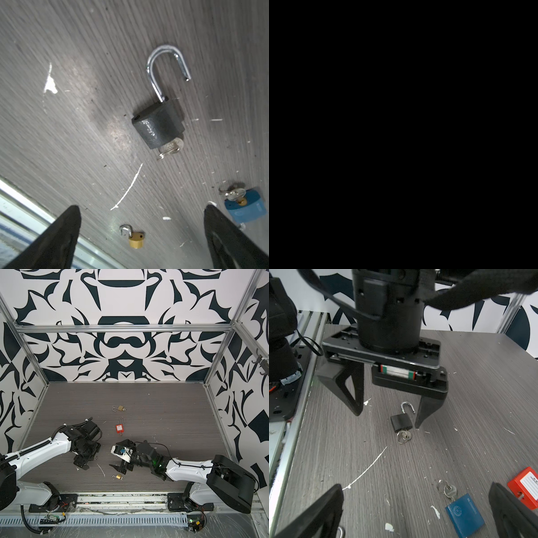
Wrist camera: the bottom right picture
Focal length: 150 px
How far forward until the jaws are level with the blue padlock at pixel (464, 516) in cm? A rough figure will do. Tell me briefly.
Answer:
5 cm or so.
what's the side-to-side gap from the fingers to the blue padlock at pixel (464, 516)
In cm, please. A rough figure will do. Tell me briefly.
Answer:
From here, 6 cm right.
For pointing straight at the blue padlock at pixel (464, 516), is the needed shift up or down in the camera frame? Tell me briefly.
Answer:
Down in the wrist-cam view.
